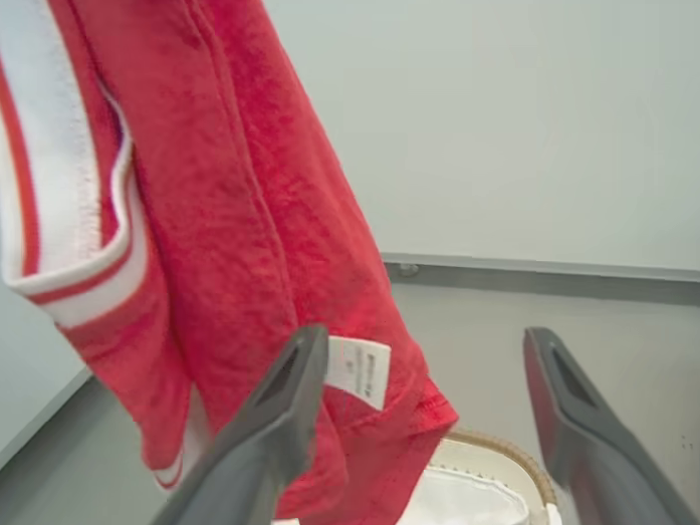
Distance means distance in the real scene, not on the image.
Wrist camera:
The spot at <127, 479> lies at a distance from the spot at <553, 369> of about 28 inches.
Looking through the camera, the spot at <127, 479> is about 26 inches away.
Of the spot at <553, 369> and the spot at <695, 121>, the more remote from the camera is the spot at <695, 121>.
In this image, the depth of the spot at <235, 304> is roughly 5 inches.
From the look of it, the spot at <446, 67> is 25 inches from the camera.
